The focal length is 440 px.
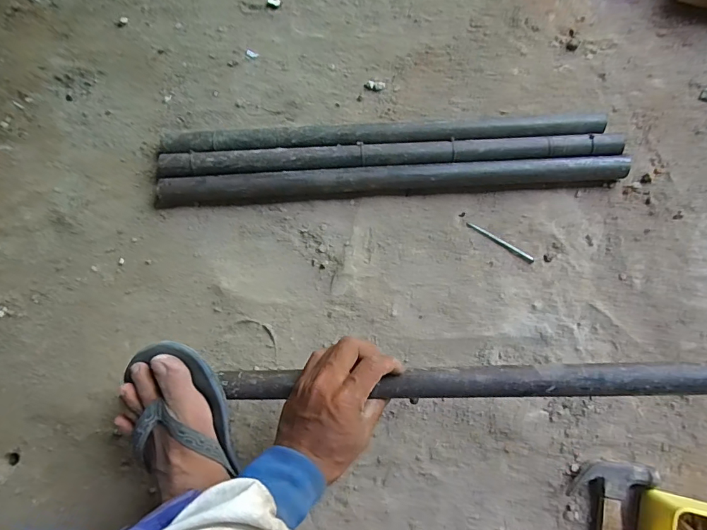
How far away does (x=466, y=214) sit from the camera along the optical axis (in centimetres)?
57.8

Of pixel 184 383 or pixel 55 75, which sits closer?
pixel 184 383

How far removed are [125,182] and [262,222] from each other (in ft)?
0.630

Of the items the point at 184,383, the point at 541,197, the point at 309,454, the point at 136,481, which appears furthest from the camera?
the point at 541,197

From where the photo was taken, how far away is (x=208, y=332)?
1.774ft

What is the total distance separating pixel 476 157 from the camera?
0.564 metres

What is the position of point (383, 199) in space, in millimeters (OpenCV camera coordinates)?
(40, -87, 581)

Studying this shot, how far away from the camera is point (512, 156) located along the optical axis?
56.6cm

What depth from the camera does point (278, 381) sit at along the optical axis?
448mm

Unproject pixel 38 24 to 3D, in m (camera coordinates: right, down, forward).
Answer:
(-0.449, -0.343, 0.624)

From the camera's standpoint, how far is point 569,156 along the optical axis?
0.567 m

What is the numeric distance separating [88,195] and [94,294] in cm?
13.7

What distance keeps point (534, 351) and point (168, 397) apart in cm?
41.9

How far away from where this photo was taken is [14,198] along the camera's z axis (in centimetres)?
57.1

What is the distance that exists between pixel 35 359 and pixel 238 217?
0.302 metres

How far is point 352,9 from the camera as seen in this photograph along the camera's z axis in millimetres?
647

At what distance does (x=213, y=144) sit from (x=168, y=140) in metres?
0.056

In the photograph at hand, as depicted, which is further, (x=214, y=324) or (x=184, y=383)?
(x=214, y=324)

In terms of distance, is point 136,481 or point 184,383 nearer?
point 184,383

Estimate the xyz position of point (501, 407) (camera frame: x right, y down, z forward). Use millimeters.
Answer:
(178, 172, 526)

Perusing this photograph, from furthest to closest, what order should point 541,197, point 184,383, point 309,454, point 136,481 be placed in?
point 541,197 > point 136,481 > point 184,383 > point 309,454

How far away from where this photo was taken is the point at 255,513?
309 millimetres

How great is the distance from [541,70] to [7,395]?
812mm
